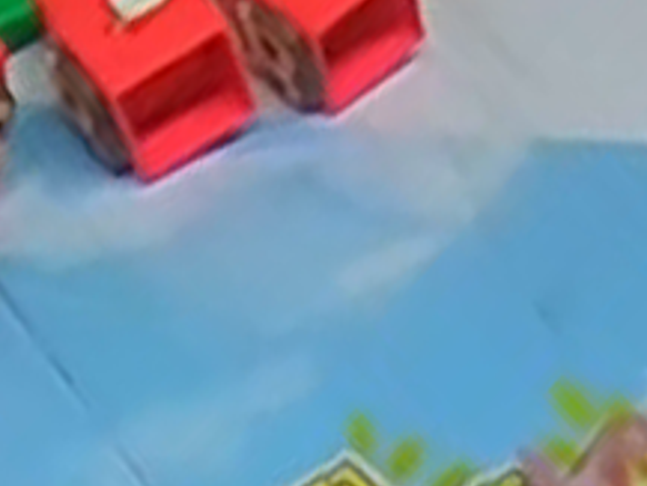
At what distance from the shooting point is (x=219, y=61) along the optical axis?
51.4 cm

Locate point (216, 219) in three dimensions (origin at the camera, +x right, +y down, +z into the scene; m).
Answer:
(-0.024, -0.005, 0.515)

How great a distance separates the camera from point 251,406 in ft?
1.570

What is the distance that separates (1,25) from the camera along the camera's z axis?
524 millimetres

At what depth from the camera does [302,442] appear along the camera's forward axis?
474mm

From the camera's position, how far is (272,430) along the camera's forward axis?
475 mm

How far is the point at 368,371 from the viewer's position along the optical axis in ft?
1.596

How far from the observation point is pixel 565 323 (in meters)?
0.501

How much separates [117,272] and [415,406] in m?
0.074

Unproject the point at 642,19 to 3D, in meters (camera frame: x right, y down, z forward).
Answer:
(0.079, -0.056, 0.565)

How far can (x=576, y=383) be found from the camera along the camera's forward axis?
0.490m

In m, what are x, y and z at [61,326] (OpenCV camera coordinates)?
(-0.057, 0.018, 0.494)

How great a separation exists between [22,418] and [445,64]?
0.144 m

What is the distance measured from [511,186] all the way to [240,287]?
7.1cm

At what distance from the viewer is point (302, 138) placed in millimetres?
533
